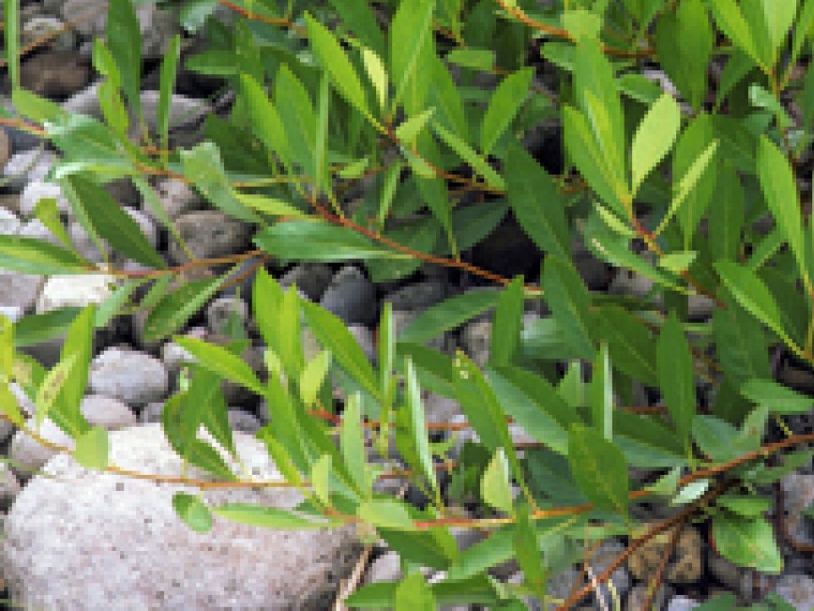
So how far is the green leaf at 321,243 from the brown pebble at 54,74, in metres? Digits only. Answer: 0.271
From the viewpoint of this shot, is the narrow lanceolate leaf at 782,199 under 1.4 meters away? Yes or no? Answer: yes
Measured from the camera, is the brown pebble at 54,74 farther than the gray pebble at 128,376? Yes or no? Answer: yes
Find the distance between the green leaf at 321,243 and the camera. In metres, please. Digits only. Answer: 0.710
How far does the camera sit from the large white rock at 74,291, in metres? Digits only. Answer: 0.820
